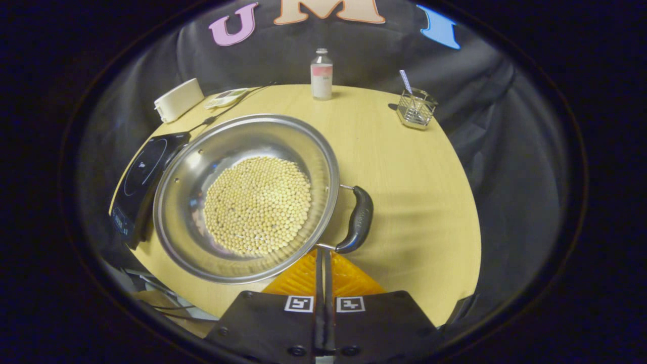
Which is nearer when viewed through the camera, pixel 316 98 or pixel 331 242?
pixel 331 242

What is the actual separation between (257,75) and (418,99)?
1.808 feet

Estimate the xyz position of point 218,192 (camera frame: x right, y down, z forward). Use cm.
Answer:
(-15.1, 1.1, 19.5)

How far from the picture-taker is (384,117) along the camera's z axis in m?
0.314

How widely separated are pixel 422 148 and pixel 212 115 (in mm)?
547

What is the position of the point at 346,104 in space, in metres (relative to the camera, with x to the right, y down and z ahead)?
(0.053, -0.220, 0.343)

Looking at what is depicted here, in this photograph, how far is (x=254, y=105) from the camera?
360mm

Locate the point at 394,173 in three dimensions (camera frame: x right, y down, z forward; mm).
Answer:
(102, -21, 223)

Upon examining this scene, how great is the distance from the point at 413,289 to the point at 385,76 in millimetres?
576

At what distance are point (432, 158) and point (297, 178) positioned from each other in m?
0.238

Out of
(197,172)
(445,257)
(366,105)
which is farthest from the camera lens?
(366,105)

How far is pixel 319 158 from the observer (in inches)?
7.12

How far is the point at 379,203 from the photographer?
19.5 cm

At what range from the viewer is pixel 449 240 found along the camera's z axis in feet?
0.519

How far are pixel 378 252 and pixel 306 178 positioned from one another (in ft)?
0.438

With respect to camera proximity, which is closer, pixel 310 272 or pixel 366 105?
pixel 310 272

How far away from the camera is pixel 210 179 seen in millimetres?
205

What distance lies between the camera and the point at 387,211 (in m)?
0.189

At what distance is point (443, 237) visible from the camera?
0.530 ft

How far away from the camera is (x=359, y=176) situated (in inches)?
8.67

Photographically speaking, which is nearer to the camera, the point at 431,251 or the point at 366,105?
the point at 431,251

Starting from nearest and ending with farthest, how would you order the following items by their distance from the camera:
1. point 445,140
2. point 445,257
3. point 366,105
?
point 445,257
point 445,140
point 366,105

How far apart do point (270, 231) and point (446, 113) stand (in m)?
0.639
